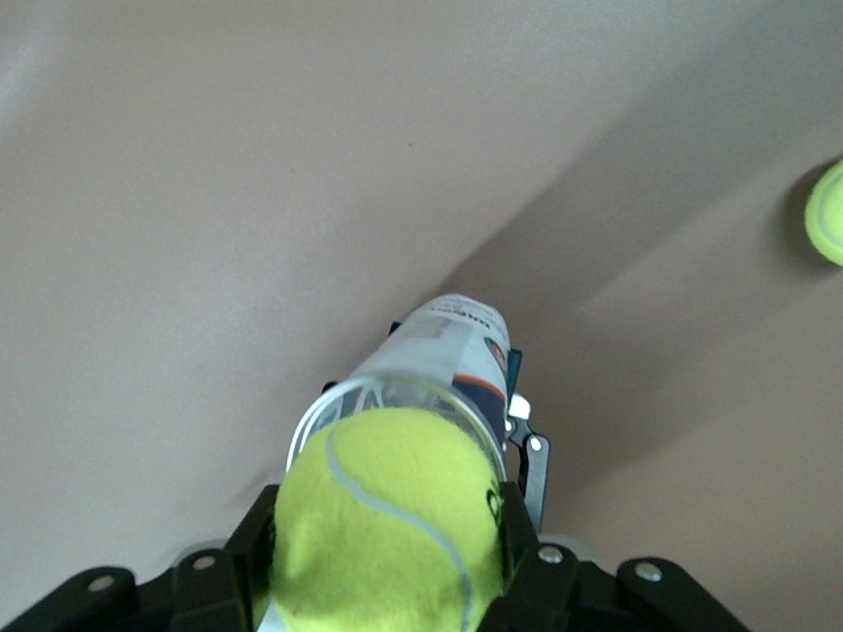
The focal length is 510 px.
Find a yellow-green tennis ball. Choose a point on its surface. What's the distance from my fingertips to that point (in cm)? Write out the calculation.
Where the fingertips would meet: pixel (390, 503), depth ≈ 16.4 cm
Yellow-green tennis ball: pixel (387, 543), depth ≈ 11.7 cm
Ahead = object depth − fingertip depth = 11.7 − 16.4 = -4.7 cm
Right of the fingertips ≈ 0.2 cm
Down from the fingertips ≈ -0.8 cm
Distance = √(ahead² + right² + down²) = √((-4.7)² + 0.2² + (-0.8)²) = 4.8 cm
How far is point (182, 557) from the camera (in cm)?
11.5
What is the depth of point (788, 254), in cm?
32.6
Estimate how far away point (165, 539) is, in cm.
50.2
